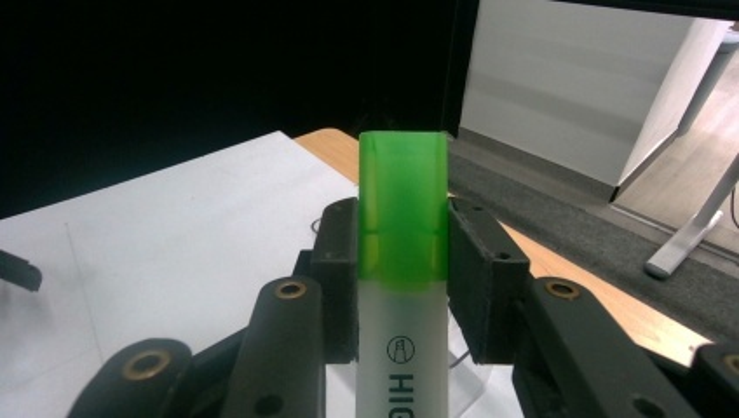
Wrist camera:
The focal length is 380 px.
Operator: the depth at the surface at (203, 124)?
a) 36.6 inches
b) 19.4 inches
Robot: a
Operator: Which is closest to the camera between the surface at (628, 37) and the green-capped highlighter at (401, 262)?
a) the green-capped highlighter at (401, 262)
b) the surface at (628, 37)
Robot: a
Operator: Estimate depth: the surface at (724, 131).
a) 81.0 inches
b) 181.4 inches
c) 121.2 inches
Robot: a
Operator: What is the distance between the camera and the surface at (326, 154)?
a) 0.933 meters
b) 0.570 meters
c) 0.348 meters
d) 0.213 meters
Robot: b
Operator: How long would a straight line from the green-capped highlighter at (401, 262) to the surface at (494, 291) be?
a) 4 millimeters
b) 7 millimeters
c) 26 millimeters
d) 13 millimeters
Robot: c
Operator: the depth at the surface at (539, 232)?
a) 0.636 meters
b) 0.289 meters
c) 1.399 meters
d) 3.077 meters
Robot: c
